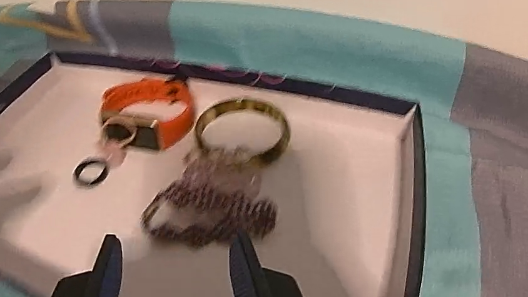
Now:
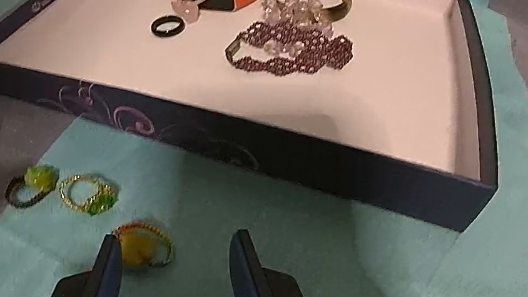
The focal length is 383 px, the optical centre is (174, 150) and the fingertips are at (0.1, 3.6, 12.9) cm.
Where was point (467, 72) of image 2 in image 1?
[407, 222]
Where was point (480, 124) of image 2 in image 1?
[405, 295]
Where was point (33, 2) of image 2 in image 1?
out of view
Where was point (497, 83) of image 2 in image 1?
[440, 234]
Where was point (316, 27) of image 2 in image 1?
[240, 186]
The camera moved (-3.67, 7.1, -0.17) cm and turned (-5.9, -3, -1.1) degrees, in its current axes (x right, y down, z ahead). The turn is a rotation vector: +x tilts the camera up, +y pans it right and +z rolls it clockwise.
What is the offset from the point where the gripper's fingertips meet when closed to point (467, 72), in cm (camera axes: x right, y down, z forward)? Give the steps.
Match in image 1: (407, 222)
Lens distortion: too large to triangulate
Depth ≈ 16.5 cm
Right of the camera ≈ 16.4 cm
Down from the camera ≈ -4.4 cm
Offset = (right, down, depth) - fingertips = (16.4, -4.4, 16.5) - (0.1, 3.6, 12.9) = (16.3, -8.0, 3.6) cm
Between the fingers? no
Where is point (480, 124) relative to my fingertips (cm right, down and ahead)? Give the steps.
Match in image 1: (405, 295)
Lens distortion: too large to triangulate
Depth ≈ 13.1 cm
Right of the camera ≈ 13.7 cm
Down from the camera ≈ -1.2 cm
Offset = (right, down, depth) - fingertips = (13.7, -1.2, 13.1) - (0.1, 3.6, 12.9) = (13.6, -4.8, 0.2) cm
Between the fingers? no
